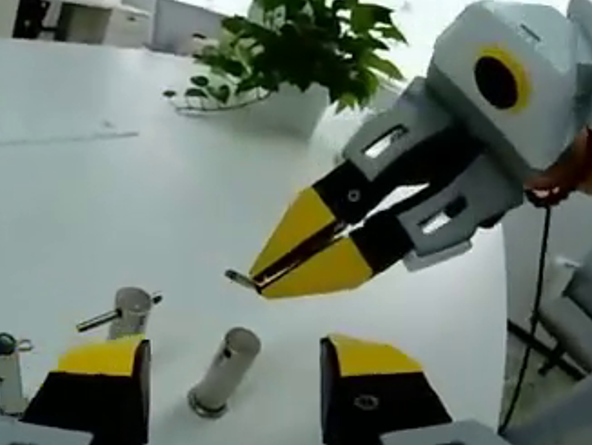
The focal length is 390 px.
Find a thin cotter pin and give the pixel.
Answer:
(242, 273)

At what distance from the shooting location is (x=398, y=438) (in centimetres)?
6.8

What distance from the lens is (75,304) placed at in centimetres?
23.1

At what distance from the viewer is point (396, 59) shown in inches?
94.06

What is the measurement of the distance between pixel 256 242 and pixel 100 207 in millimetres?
164

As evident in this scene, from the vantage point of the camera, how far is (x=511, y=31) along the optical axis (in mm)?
115

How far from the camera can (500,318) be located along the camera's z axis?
0.49 metres

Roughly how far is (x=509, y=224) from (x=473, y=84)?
7.925 feet

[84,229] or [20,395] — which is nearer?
[20,395]

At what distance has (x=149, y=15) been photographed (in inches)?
113.32

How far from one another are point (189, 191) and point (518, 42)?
38.6 centimetres

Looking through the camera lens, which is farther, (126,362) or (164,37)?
(164,37)

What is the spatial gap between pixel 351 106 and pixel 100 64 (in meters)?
0.64

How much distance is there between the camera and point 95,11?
8.876 ft

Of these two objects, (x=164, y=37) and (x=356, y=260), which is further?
(x=164, y=37)

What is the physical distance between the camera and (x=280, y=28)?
742 mm

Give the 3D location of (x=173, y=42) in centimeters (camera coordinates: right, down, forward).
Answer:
(-53.2, -80.2, 151.9)

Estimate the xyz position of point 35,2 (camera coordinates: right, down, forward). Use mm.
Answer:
(-2288, -1950, 2438)
